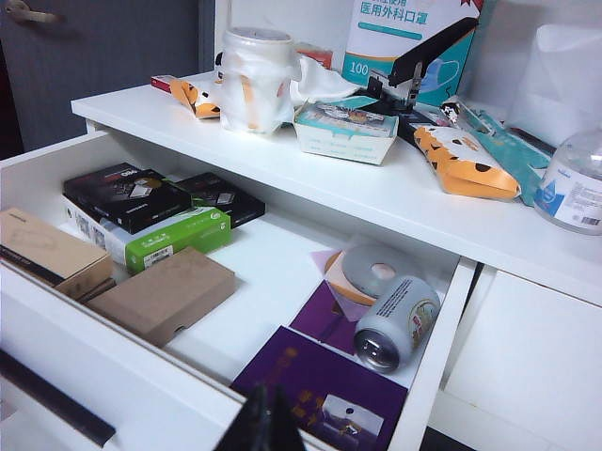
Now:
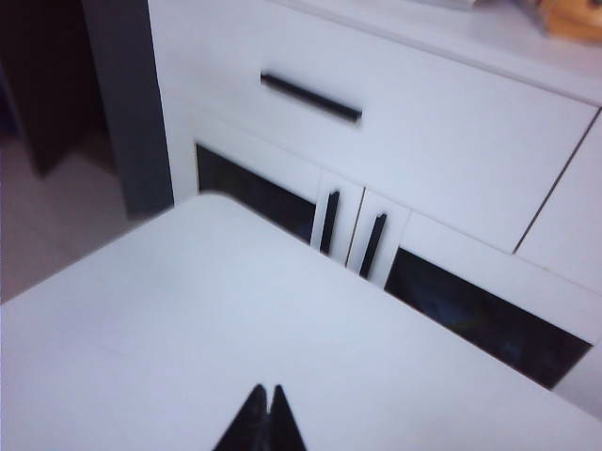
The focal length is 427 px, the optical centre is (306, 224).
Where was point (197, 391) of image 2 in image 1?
out of view
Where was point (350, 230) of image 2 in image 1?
hidden
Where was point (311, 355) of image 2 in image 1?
out of view
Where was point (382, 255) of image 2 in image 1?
hidden
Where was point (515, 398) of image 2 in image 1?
out of view
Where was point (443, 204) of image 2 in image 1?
hidden
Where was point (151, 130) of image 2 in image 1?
hidden
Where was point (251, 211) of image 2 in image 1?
hidden
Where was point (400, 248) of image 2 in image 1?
hidden
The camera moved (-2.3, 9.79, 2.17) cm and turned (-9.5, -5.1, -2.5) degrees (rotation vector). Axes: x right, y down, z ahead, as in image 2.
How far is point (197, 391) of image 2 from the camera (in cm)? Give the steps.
Same point in image 1: out of view, so can't triangulate
Estimated depth ~ 45.6 cm
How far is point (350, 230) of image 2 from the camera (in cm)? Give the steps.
Same point in image 1: hidden, so can't triangulate
Estimated depth ~ 64.0 cm
